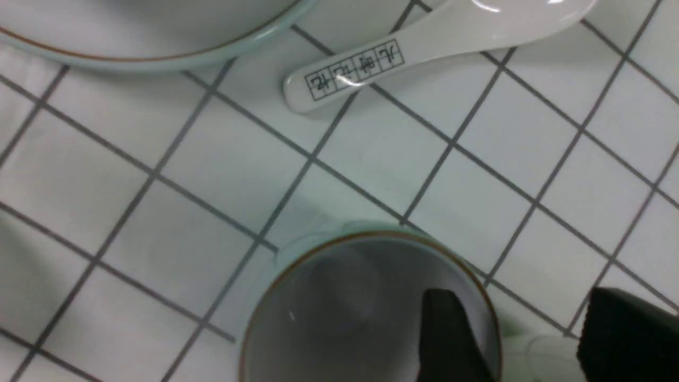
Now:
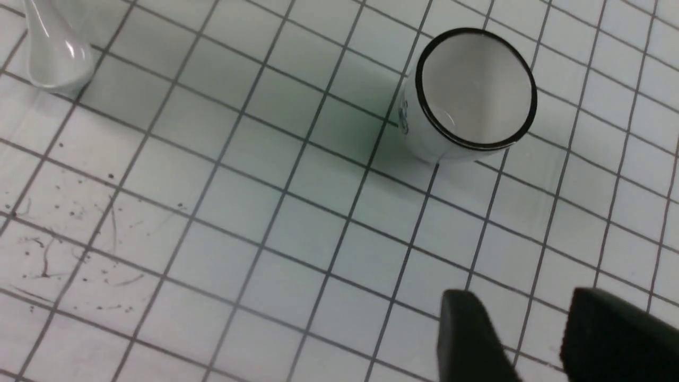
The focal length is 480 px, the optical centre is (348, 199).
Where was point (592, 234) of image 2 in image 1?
out of view
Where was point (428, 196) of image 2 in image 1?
out of view
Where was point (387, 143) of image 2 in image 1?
out of view
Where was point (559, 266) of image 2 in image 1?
out of view
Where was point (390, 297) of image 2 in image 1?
out of view
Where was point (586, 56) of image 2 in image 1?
out of view
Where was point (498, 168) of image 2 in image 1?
out of view
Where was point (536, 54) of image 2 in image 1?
out of view
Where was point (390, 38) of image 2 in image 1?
[492, 212]
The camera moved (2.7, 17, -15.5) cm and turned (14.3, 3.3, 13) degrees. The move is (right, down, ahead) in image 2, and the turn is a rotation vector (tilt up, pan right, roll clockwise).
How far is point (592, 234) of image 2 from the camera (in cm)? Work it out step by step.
Same point in image 1: out of view, so can't triangulate
Estimated depth ≈ 37.1 cm
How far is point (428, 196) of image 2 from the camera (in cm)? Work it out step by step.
Same point in image 1: out of view, so can't triangulate
Estimated depth ≈ 34.8 cm
